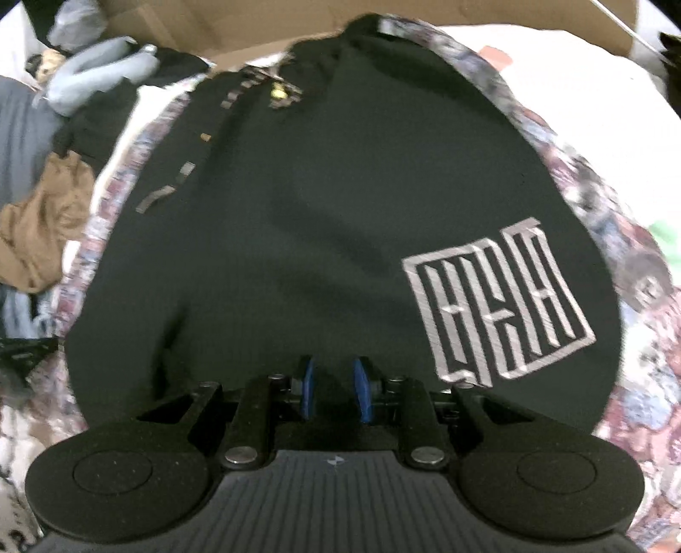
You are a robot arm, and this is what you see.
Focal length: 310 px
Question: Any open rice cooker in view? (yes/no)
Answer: no

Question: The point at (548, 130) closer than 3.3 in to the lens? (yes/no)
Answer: no

